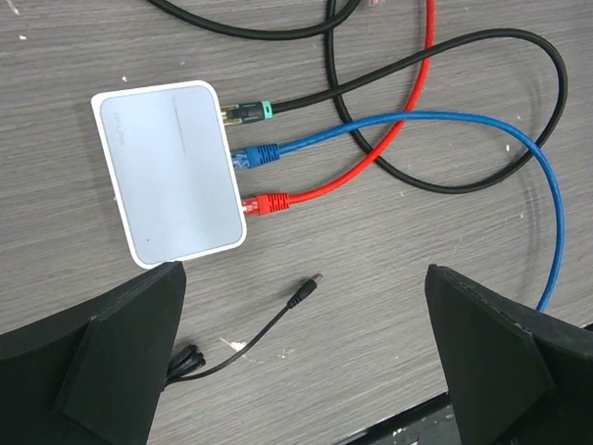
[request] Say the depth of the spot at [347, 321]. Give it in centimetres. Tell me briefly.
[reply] 32.1 cm or so.
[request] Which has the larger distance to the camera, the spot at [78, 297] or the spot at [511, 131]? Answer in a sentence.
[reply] The spot at [511, 131] is deeper.
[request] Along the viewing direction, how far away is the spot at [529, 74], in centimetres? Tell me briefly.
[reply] 36.2 cm.
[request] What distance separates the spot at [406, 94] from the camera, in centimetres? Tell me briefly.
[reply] 32.4 cm from the camera.
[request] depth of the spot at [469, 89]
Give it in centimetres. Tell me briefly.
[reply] Maybe 34.3 cm.
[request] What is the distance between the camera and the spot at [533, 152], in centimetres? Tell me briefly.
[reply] Close to 34.2 cm.
